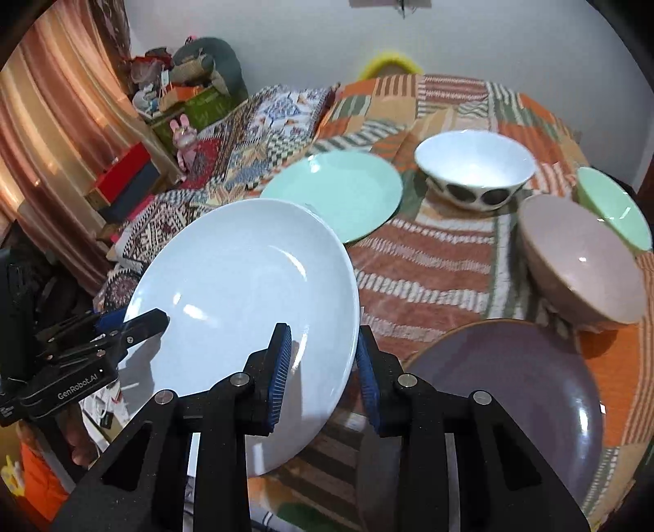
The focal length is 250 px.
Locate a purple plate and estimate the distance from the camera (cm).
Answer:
(511,389), 12.1 cm

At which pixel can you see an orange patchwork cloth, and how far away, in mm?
(428, 265), 207 mm

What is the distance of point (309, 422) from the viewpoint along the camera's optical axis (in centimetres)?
10.2

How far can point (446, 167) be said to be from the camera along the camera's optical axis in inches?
10.34

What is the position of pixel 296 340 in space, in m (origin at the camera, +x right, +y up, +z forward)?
(-0.013, -0.037, 0.134)

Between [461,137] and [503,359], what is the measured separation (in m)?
0.27

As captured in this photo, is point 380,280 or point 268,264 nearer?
point 268,264

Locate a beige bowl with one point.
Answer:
(580,262)

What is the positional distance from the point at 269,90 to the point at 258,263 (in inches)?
31.32

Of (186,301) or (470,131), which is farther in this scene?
(470,131)

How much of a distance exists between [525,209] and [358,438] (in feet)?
0.72

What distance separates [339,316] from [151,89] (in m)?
1.82

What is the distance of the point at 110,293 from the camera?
0.45 m

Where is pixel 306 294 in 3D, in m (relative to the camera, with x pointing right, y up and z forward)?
(-0.008, -0.013, 0.144)

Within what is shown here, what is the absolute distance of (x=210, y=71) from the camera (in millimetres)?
1010

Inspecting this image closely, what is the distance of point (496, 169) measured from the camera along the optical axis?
0.782 feet

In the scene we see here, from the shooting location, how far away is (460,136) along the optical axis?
25.7cm

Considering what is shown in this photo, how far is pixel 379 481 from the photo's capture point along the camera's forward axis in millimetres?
109

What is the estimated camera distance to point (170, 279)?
183mm

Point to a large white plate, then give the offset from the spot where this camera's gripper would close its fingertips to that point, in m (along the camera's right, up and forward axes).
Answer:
[246,265], offset (-0.053, 0.041, 0.042)

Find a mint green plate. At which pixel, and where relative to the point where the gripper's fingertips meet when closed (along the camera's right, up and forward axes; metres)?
(339, 192), offset (0.023, 0.137, 0.180)

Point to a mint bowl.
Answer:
(613, 204)

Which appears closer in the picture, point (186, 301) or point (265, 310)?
point (265, 310)
